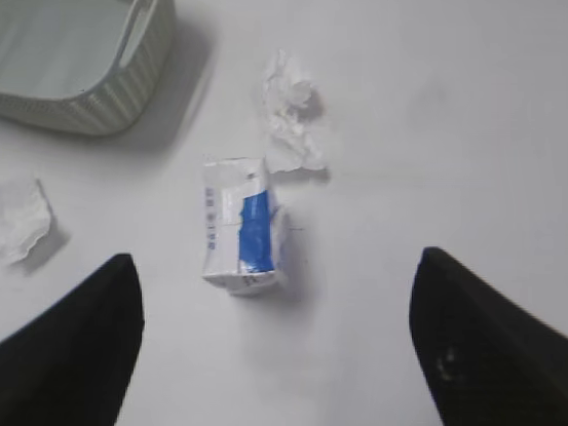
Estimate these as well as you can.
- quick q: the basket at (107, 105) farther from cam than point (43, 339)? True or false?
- True
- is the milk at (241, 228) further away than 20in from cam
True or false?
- False
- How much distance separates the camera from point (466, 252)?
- 339mm
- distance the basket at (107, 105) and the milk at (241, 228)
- 136mm
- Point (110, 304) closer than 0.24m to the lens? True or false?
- True
